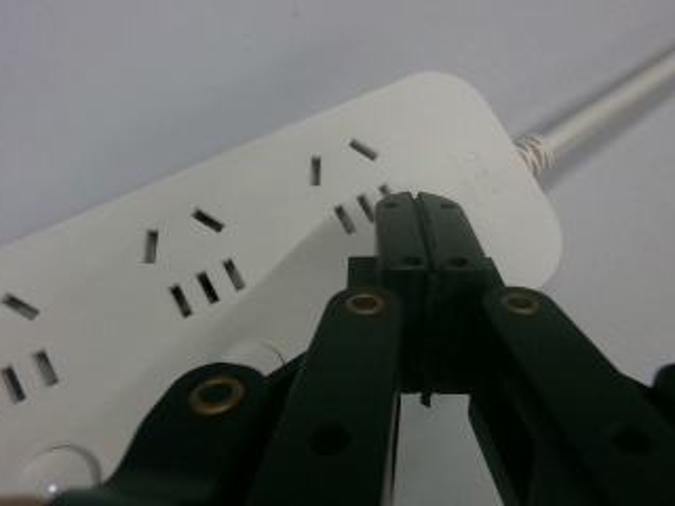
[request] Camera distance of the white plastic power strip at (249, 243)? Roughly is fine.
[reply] 11cm.
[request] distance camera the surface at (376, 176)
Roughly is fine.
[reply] 12cm.
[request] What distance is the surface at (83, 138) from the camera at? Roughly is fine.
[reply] 15cm.
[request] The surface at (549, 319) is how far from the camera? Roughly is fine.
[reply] 7cm.
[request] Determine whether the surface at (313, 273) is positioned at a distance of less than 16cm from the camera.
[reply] Yep.
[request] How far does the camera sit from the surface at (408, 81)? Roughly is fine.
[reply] 13cm.
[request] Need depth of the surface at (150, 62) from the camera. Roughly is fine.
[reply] 16cm.
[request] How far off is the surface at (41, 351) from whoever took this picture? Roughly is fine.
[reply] 10cm.
